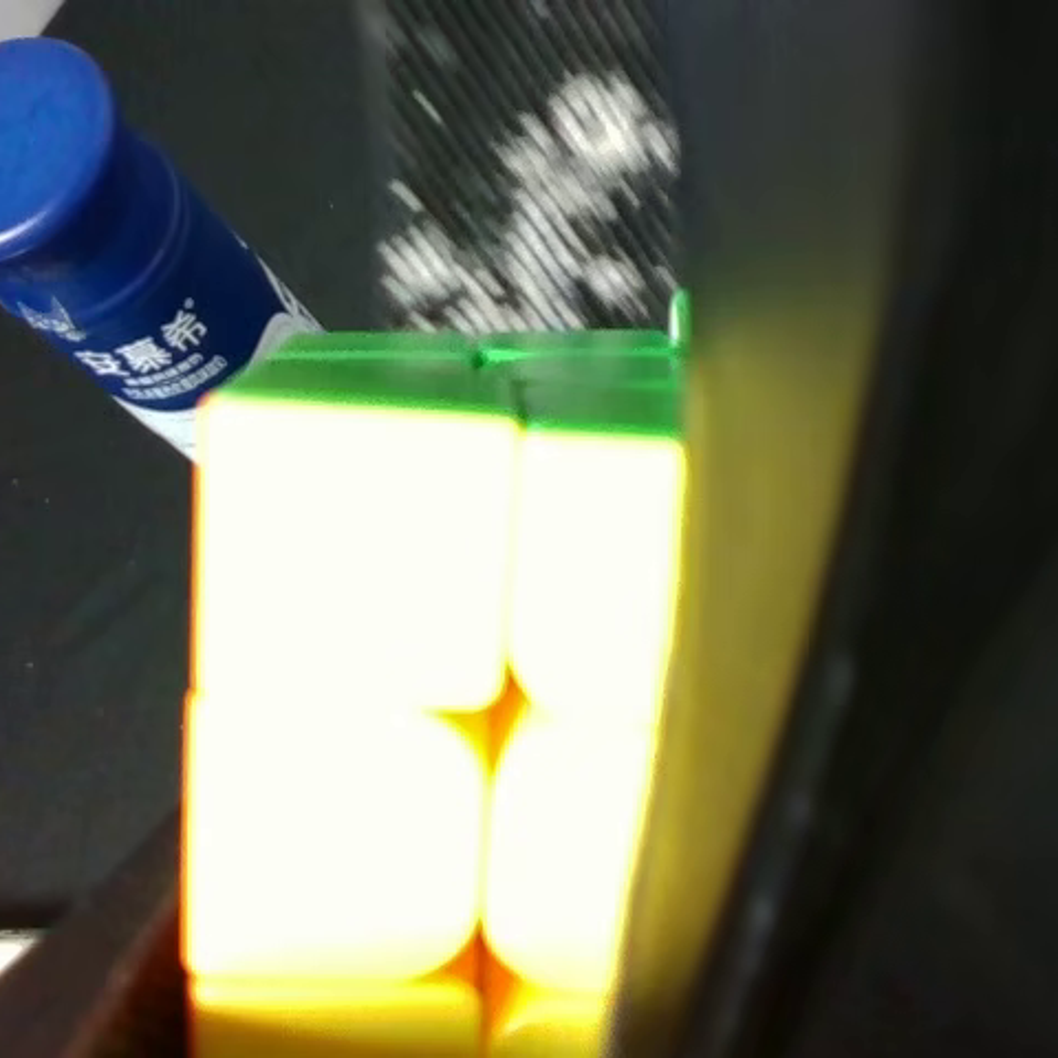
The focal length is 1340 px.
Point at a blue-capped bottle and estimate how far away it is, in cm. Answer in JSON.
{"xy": [20, 181], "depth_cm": 24.5}
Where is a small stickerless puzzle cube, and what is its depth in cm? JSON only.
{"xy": [435, 549], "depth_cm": 7.8}
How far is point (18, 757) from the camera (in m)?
0.421
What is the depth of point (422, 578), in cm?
7.8
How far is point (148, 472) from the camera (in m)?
0.446
